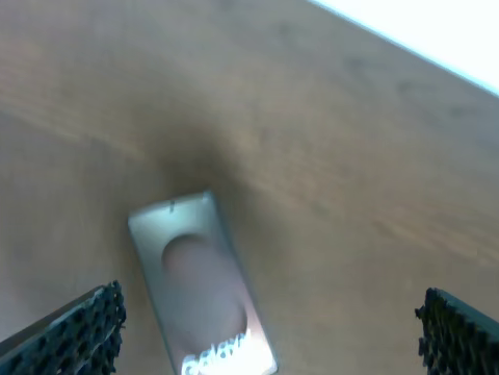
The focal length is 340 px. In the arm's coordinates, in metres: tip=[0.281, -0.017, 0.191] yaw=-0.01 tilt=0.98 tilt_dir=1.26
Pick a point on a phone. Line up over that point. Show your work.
Phone: at (213, 334)
Where the gripper would land: (172, 334)
Error right in the image ≈ 0.031 m
Error up in the image ≈ 0.000 m
Image right, in the arm's axes = (cos(yaw), sin(yaw)) = (cos(-0.01), sin(-0.01)) = (1.000, -0.010)
Image up, in the arm's axes = (-sin(yaw), cos(yaw)) = (0.010, 1.000)
Move = error right × image right + error up × image up = 0.031 × (1.000, -0.010) + 0.000 × (0.010, 1.000) = (0.031, 0.000) m
New position = tip + move = (0.281, -0.017) + (0.031, 0.000) = (0.312, -0.017) m
Distance to move = √(0.031² + 0.000²) = 0.031 m
Lined up to begin with (within 0.02 m)? 0.031 ≥ 0.02, so no
